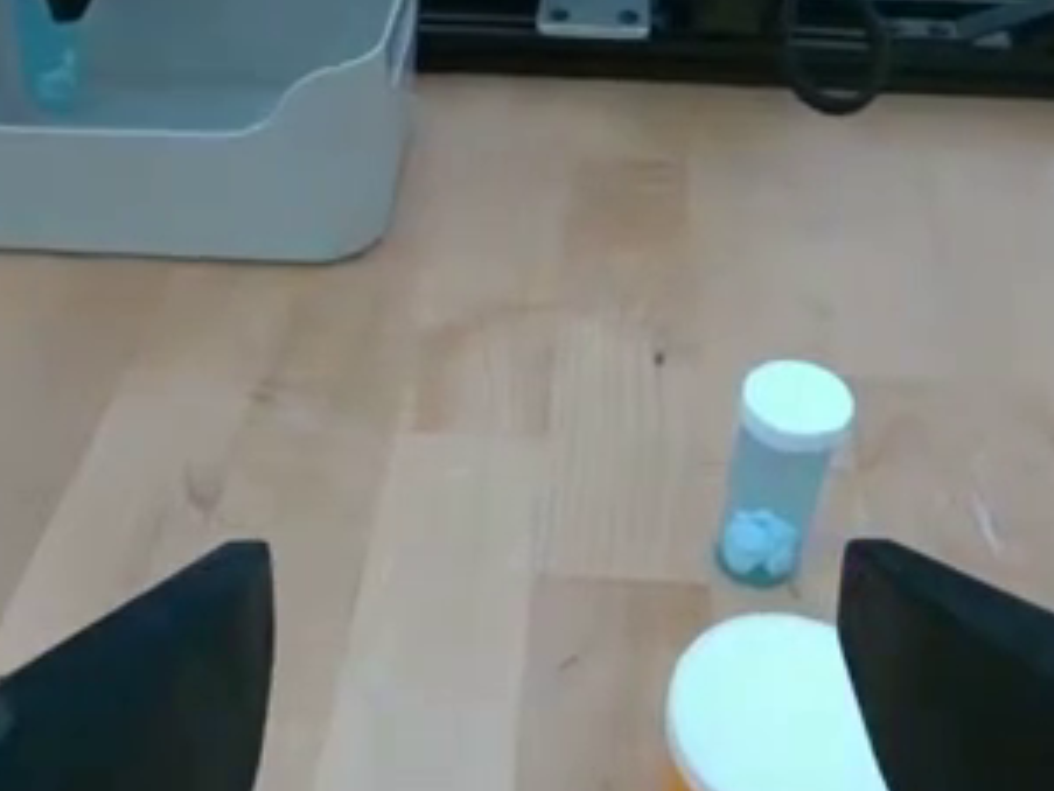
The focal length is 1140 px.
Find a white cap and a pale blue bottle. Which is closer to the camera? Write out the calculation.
White cap: at (768, 722), depth ≈ 20.4 cm
Pale blue bottle: at (796, 404), depth ≈ 27.2 cm
Depths: 20.4 < 27.2
Answer: white cap
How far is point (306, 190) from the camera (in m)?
0.389
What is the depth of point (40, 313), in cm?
39.8
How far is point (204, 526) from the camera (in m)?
0.325
